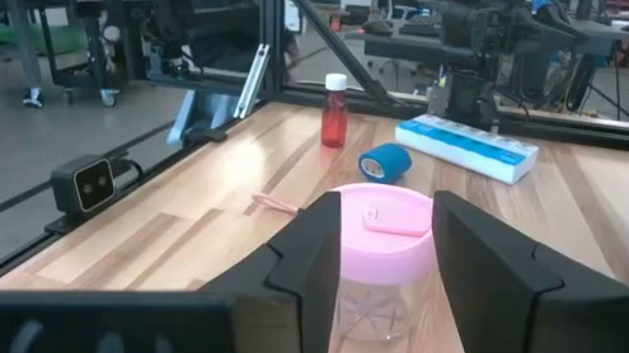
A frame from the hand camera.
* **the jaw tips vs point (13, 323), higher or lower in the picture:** higher
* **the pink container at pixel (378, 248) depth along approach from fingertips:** 0.114 metres
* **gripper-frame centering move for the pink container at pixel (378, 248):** 0.007 metres to the right / 0.095 metres down
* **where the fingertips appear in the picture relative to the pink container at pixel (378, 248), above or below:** above
